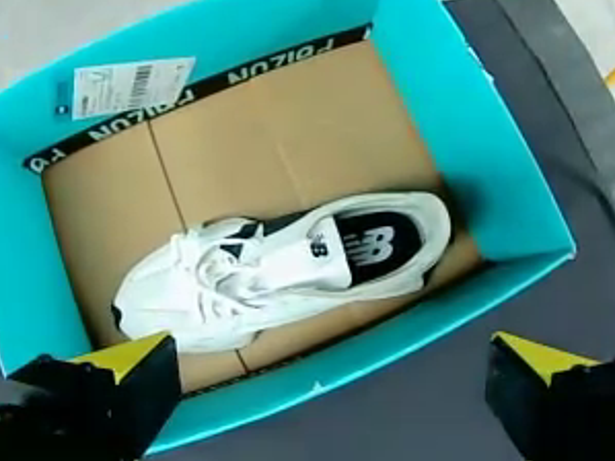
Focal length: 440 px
### How much is the distance from the spot at pixel (350, 165) to the spot at pixel (161, 163) in inches? No need to be exact.
A string stretched from the spot at pixel (350, 165) to the spot at pixel (161, 163) would measure 7 inches.

### which one is more distant the spot at pixel (161, 163) or the spot at pixel (445, 75)
Measured from the camera, the farther of the spot at pixel (161, 163) and the spot at pixel (445, 75) is the spot at pixel (161, 163).

### Camera distance of the spot at pixel (132, 151) in inches? No need to be exact.
From the lens, the spot at pixel (132, 151) is about 16 inches away.

### Quick one: depth of the spot at pixel (426, 243) in inches? No need to be exact.
The estimated depth of the spot at pixel (426, 243) from the camera is 12 inches.

### Depth to the spot at pixel (350, 165), please. Measure in inches. No need to be exact.
The camera sees the spot at pixel (350, 165) at a depth of 16 inches.

